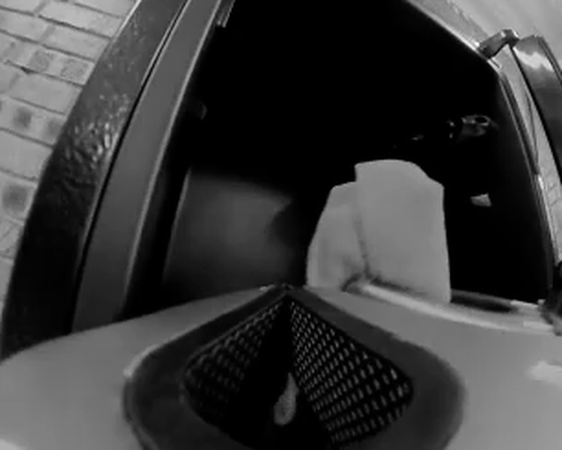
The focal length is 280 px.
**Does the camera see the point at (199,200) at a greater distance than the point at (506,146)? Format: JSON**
{"value": true}

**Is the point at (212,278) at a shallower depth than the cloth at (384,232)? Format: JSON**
{"value": false}

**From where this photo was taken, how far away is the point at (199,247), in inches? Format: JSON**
{"value_in": 15.0}

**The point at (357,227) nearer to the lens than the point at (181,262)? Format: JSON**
{"value": true}

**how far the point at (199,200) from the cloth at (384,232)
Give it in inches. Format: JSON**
{"value_in": 12.0}

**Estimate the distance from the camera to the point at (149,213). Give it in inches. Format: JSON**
{"value_in": 3.3}

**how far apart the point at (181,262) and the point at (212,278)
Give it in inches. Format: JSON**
{"value_in": 1.9}

